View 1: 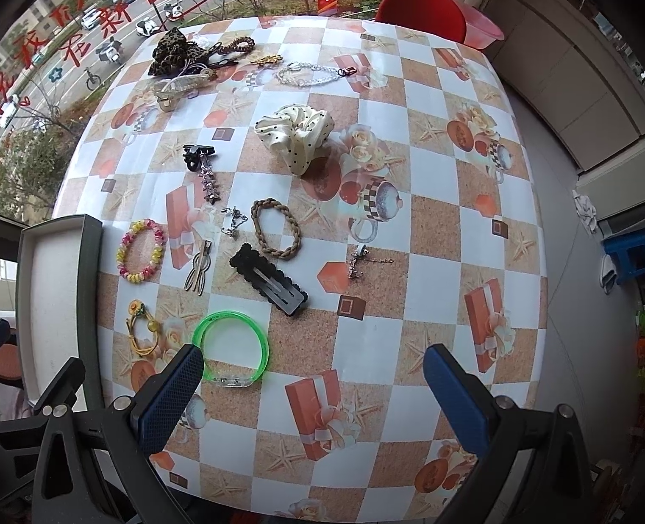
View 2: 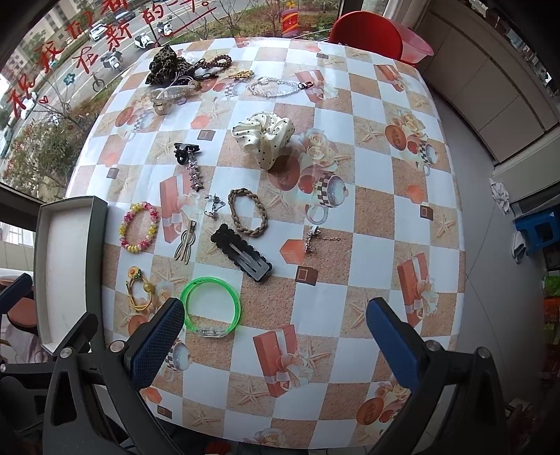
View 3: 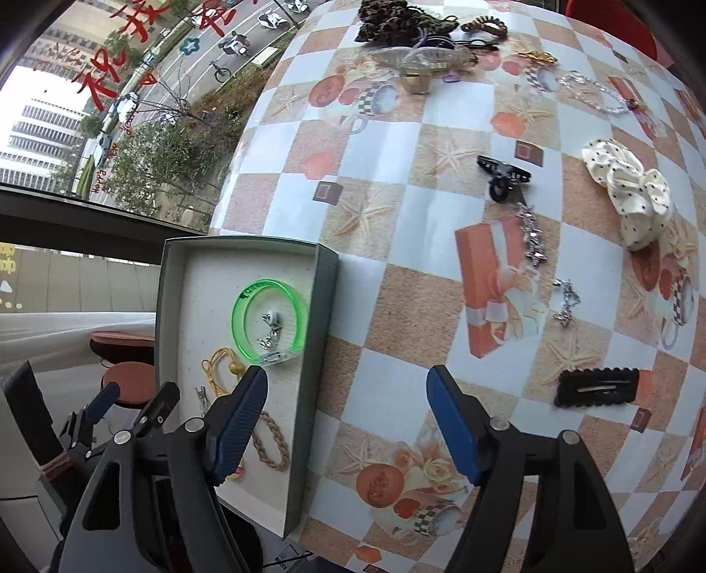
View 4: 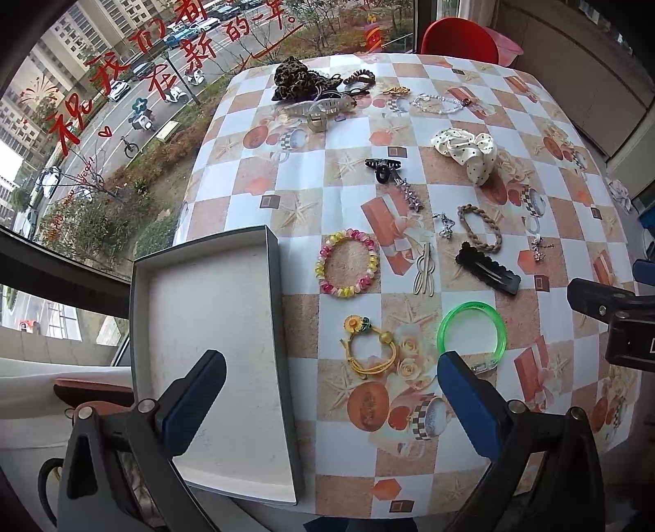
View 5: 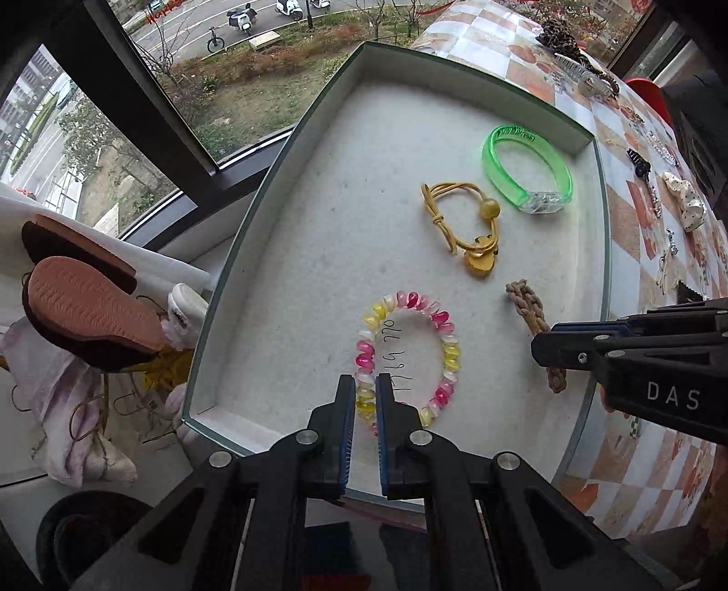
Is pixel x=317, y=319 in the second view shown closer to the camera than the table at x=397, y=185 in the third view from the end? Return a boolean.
False
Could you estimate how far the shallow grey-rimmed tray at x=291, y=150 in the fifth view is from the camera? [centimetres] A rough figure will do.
14 cm
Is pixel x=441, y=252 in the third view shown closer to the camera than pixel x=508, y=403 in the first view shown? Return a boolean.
False
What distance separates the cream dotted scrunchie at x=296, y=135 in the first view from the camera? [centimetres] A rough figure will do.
23 cm
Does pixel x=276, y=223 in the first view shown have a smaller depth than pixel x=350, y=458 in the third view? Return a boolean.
False
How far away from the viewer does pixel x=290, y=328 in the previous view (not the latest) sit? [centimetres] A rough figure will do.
26 cm
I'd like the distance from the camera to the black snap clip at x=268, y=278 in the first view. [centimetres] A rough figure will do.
24 cm
